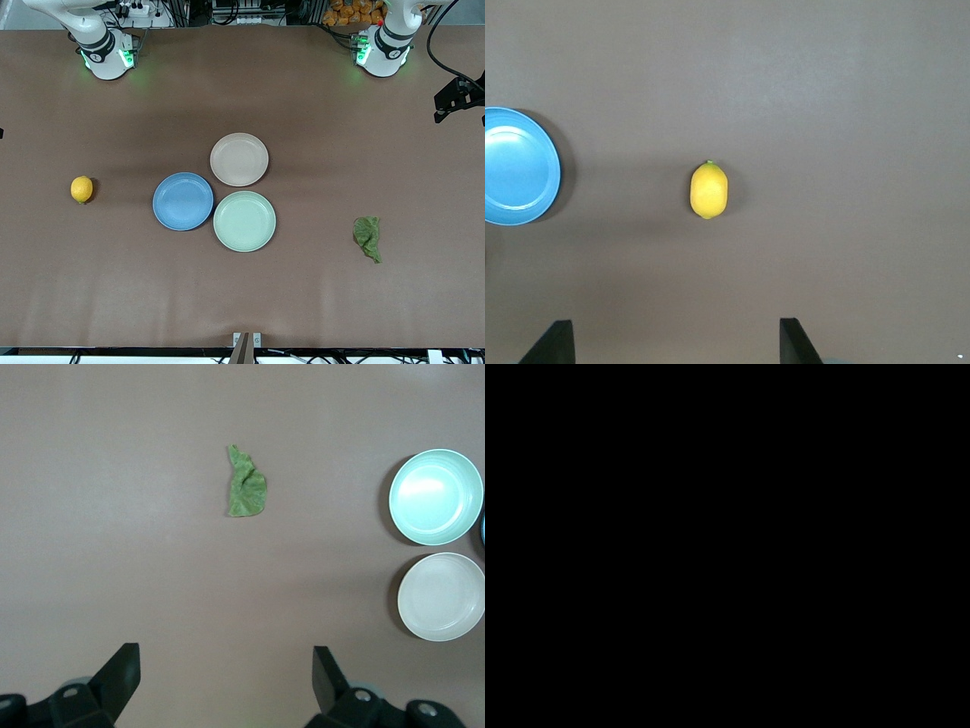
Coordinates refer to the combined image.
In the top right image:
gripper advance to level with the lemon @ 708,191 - 37.5 centimeters
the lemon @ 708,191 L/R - right
